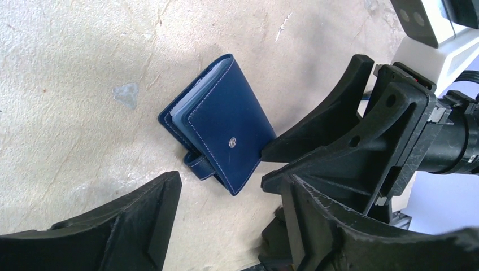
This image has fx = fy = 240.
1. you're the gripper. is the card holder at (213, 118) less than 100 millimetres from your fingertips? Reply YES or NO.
YES
